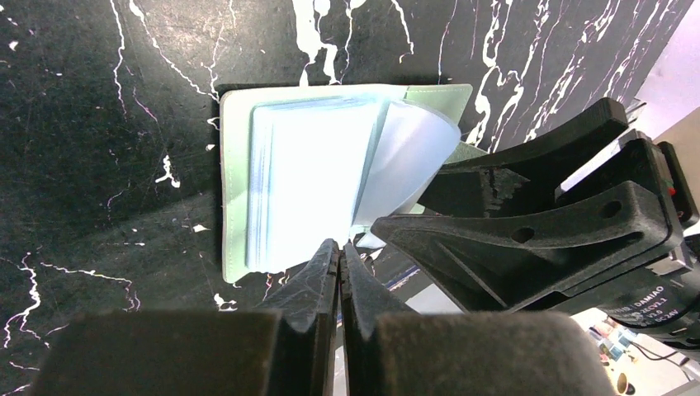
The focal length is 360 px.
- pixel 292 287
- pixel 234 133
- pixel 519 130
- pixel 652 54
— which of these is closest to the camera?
pixel 292 287

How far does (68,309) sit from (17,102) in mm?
92

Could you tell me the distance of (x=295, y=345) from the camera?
0.044 meters

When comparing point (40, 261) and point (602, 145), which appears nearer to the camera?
point (40, 261)

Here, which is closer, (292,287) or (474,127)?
(292,287)

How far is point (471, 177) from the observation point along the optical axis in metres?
0.209

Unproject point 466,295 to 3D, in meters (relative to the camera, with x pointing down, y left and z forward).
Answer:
(0.051, -0.066, 0.192)

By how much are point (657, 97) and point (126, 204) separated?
26.13 inches

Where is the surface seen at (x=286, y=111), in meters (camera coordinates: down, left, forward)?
(-0.040, 0.025, 0.157)

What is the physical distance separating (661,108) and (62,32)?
2.223ft

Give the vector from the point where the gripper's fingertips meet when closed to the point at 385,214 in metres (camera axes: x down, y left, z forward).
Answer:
(-0.010, -0.028, 0.071)

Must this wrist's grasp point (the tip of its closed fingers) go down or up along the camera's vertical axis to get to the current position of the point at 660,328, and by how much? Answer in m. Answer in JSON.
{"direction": "down", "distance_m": 0.043}

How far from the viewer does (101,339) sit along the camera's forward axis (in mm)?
32

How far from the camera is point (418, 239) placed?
18.8 centimetres

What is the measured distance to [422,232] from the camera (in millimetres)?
182

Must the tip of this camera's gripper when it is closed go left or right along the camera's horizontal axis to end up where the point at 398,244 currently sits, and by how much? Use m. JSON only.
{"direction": "right", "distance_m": 0.033}

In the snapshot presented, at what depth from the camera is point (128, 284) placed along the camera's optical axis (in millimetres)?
163

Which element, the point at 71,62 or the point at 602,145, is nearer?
the point at 71,62

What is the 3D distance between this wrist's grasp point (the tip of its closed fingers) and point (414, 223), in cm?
5.2

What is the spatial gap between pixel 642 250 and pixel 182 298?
20.5 centimetres

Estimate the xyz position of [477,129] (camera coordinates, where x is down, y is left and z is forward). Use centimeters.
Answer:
(-5.6, -10.5, 27.8)

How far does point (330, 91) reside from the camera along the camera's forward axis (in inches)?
6.64

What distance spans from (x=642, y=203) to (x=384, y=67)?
0.124 metres

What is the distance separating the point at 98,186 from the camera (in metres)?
0.130

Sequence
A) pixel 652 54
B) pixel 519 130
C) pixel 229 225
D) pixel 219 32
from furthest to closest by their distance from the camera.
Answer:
pixel 652 54
pixel 519 130
pixel 229 225
pixel 219 32

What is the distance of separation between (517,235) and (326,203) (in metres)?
0.100

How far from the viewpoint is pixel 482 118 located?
0.273 meters
